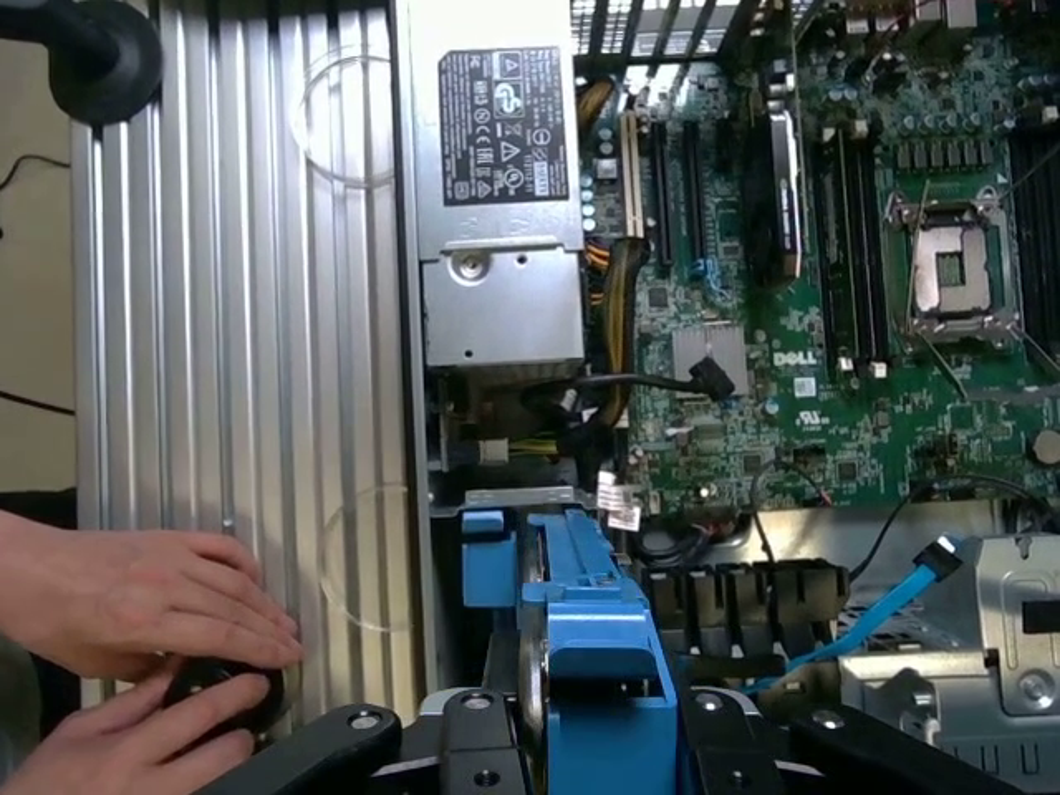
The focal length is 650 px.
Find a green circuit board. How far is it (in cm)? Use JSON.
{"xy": [999, 396], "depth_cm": 35.3}
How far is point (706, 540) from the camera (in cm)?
39.3
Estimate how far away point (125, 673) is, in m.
0.371
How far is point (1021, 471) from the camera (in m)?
0.401
